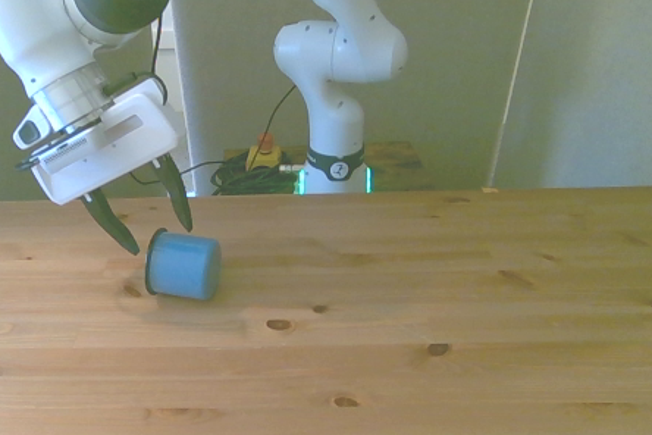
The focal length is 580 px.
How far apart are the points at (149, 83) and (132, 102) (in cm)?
2.8
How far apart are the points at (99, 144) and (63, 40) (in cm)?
11.8
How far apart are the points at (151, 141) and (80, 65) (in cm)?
11.3
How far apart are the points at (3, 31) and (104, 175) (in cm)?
18.5
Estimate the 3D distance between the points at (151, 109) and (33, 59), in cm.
13.4
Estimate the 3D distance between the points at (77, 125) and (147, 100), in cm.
8.8
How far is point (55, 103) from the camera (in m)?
0.63
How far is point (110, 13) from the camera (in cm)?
57.9
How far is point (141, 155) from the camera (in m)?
0.67
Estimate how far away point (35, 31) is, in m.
0.61
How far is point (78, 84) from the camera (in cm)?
63.4
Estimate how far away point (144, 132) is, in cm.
65.3
